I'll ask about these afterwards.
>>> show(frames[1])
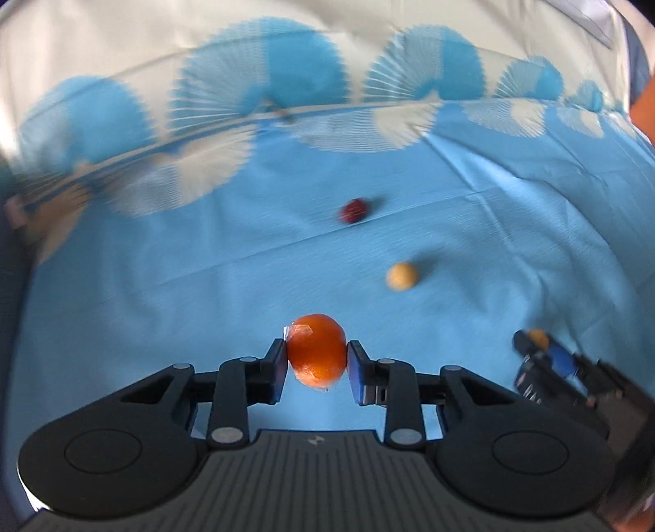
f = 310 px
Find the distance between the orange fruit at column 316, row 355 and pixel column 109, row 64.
45.7 cm
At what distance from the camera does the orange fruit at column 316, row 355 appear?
13.7 cm
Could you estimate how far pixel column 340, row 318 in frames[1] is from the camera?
26.6 cm
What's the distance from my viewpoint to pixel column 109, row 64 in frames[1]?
27.1 cm
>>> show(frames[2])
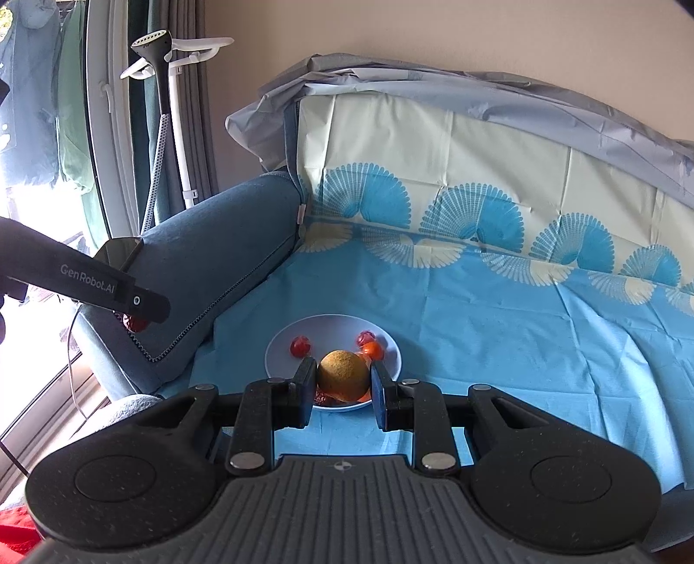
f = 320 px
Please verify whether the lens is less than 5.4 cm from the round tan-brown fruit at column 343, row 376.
no
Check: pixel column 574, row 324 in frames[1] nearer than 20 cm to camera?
no
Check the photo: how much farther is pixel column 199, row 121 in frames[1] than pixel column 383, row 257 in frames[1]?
8.4 cm
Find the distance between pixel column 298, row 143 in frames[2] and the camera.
82.7 cm
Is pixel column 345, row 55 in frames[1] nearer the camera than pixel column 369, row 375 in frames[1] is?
no
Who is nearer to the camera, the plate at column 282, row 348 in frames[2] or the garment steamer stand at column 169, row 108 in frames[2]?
the plate
